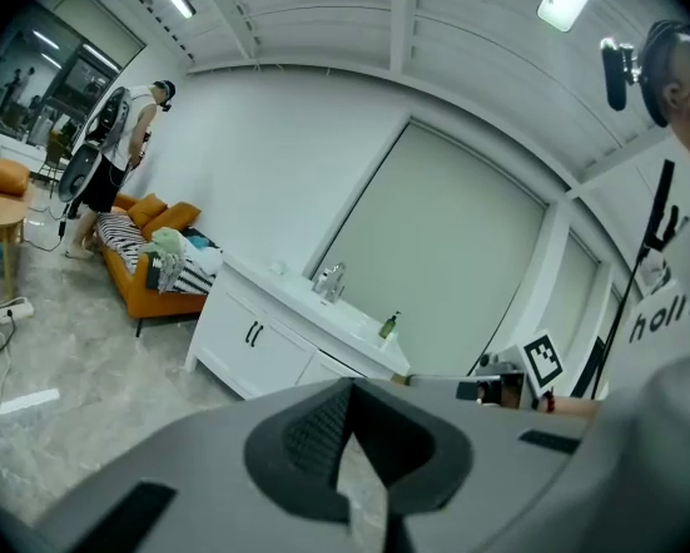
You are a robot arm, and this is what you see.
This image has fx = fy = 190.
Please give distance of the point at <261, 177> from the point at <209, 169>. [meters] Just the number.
0.68

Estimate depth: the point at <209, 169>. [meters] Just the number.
1.52

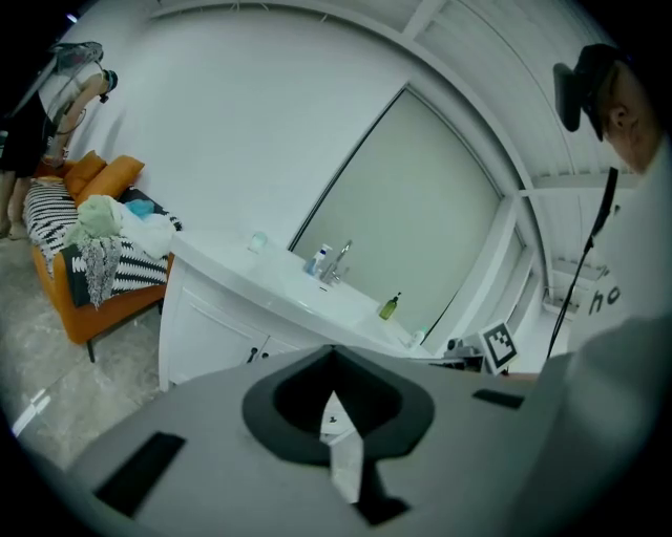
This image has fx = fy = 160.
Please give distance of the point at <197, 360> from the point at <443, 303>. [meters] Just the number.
1.85

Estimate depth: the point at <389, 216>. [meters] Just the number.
1.08

